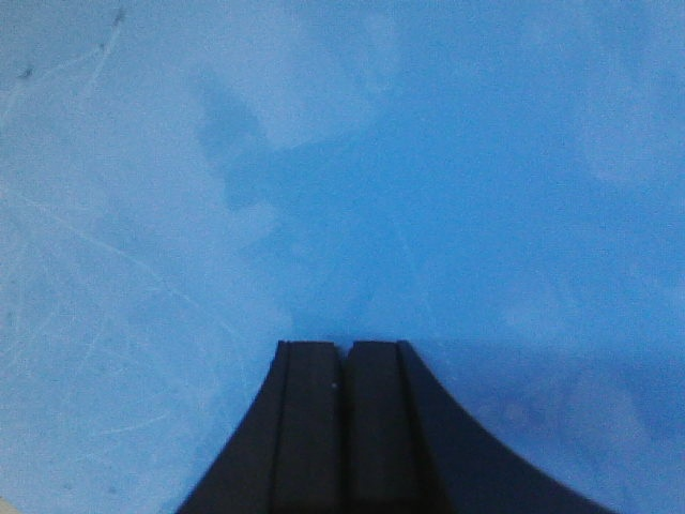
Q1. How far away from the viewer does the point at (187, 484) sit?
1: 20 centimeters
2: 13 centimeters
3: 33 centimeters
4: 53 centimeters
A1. 2

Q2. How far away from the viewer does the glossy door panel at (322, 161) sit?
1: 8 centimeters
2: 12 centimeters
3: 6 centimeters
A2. 2

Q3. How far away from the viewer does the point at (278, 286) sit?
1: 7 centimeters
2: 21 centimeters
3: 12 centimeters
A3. 3

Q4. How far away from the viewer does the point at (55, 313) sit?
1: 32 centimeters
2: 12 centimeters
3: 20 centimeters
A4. 2

